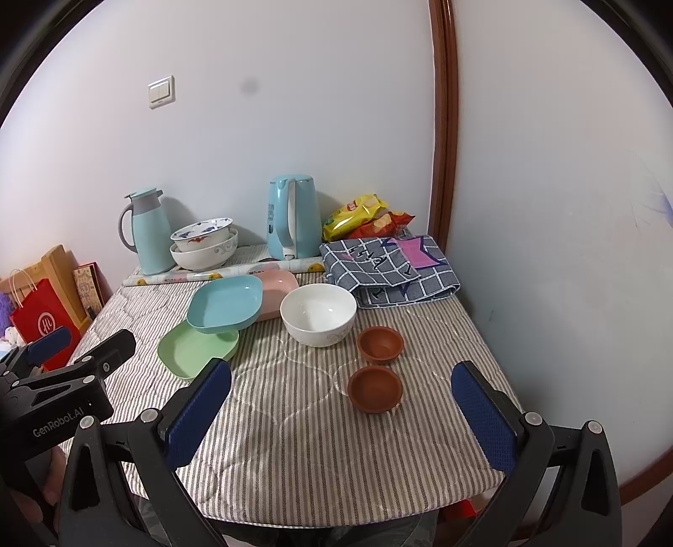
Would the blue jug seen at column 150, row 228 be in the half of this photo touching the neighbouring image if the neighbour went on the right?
No
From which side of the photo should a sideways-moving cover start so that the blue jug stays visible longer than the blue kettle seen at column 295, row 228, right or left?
Right
